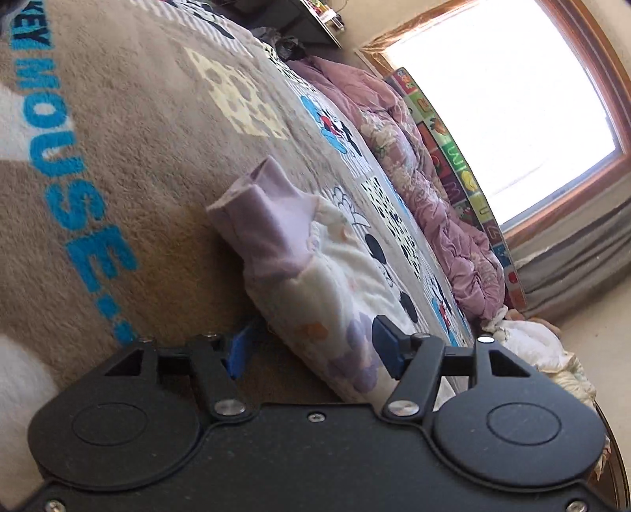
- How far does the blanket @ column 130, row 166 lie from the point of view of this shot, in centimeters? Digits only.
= 13.4
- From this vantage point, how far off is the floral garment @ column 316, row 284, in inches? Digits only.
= 5.5
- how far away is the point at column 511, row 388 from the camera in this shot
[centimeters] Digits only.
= 5.8
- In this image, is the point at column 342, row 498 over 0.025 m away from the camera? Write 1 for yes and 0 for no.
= 1
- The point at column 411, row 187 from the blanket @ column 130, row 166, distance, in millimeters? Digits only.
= 1297
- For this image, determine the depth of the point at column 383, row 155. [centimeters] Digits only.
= 124.6
